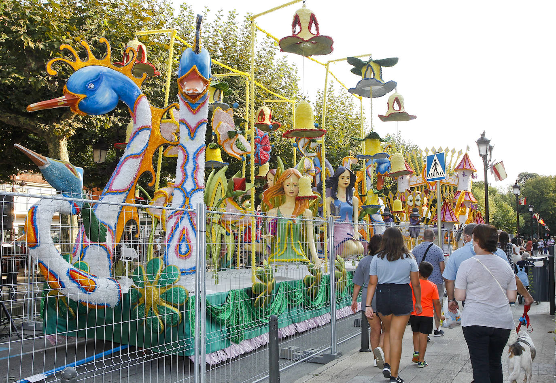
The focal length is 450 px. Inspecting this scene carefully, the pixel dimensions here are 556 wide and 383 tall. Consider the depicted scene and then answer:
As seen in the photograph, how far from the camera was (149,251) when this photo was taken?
22.2 ft

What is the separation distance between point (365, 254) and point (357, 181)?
18.5ft

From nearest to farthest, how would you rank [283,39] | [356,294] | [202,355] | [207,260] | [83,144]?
[202,355], [356,294], [207,260], [283,39], [83,144]

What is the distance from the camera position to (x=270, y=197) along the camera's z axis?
10547 millimetres

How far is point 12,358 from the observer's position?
20.9ft

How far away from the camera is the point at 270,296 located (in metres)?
6.37

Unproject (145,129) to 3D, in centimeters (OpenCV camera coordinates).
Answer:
(-221, -103, 742)

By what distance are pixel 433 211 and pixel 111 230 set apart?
58.7 feet

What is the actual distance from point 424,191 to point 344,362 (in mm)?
17353

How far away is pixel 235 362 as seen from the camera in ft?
19.3

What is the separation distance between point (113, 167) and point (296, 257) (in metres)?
7.83

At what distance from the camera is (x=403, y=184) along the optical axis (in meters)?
18.7

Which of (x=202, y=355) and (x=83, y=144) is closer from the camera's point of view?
(x=202, y=355)

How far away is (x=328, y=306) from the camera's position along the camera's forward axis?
740 cm

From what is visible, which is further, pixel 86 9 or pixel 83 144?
pixel 83 144

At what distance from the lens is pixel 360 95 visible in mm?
11961

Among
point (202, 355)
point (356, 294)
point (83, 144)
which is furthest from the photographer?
point (83, 144)

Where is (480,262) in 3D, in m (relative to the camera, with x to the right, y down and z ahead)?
(1.73, 0.61, 3.81)

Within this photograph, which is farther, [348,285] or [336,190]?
[336,190]

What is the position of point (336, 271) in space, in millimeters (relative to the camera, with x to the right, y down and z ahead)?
(1023, 1385, 7770)

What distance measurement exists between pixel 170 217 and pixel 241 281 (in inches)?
58.5

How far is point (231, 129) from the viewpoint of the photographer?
31.8 feet

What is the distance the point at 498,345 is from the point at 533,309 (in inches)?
306
